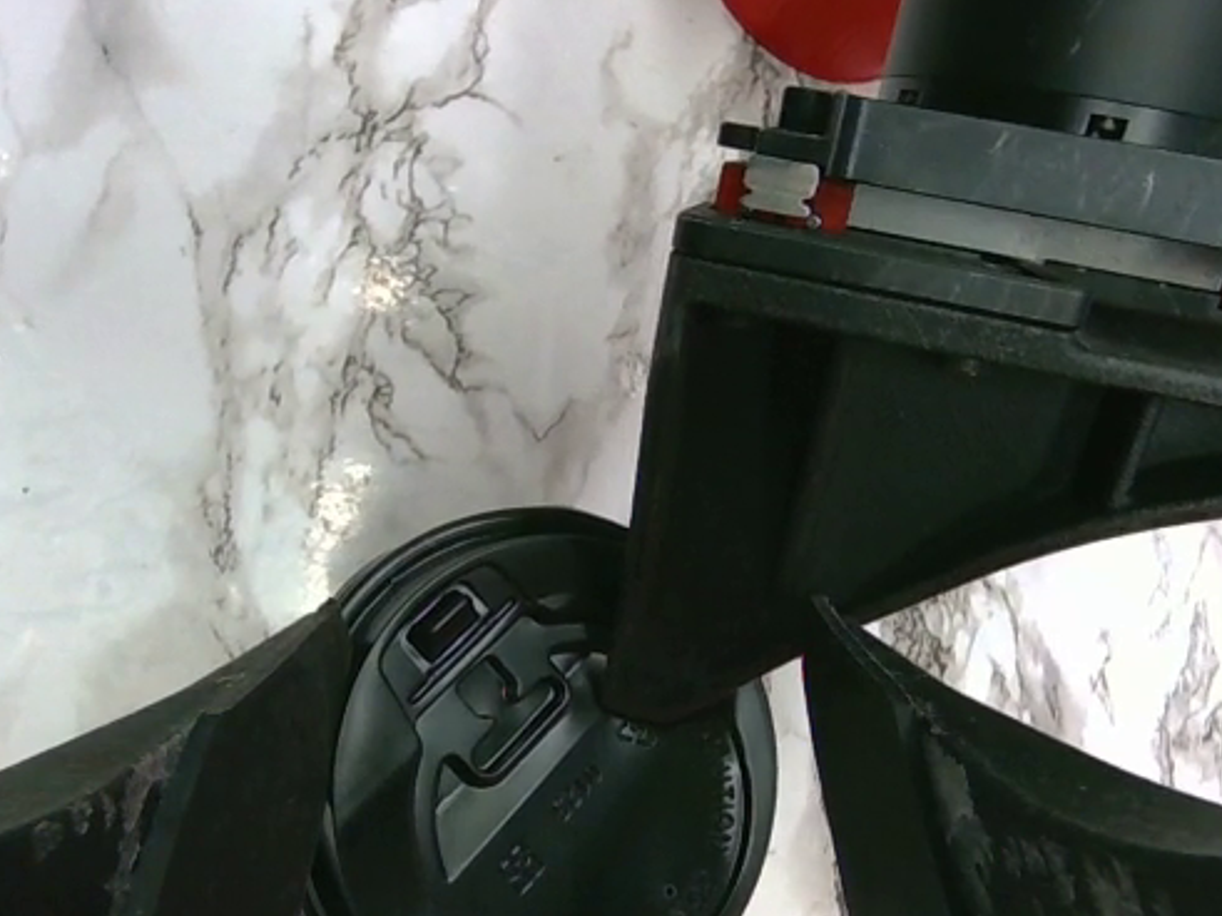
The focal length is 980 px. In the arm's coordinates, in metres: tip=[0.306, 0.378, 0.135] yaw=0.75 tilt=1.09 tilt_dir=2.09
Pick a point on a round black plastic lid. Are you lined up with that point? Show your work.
Round black plastic lid: pixel (538, 862)
Going straight down, the gripper lands at: (535, 645)
Offset right in the image ≈ 0.001 m
Offset up in the image ≈ -0.035 m
Image right, in the arm's axes = (cos(yaw), sin(yaw)) = (cos(0.75), sin(0.75)) = (0.732, 0.682)
Image up, in the arm's axes = (-sin(yaw), cos(yaw)) = (-0.682, 0.732)
Move = offset right · image right + offset up · image up = 0.001 · (0.732, 0.682) + (-0.035) · (-0.682, 0.732) = (0.025, -0.025) m
New position = tip + move = (0.306, 0.378) + (0.025, -0.025) = (0.331, 0.353) m
Length of the move = √(0.025² + (-0.025)²) = 0.035 m
Lined up (within 0.02 m)? 0.035 ≥ 0.02, so no
